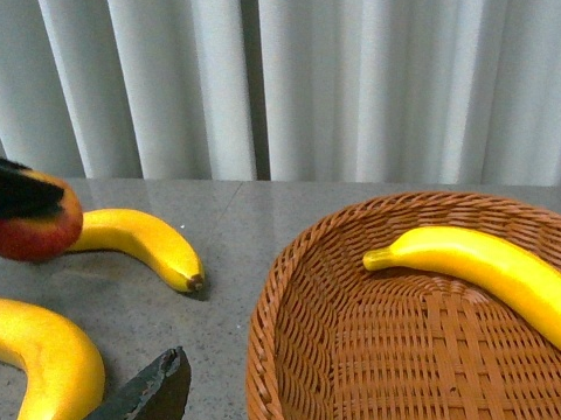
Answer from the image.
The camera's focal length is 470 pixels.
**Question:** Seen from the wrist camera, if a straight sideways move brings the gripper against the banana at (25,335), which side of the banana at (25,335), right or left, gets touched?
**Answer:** Right.

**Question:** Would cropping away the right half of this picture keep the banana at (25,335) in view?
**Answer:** Yes.

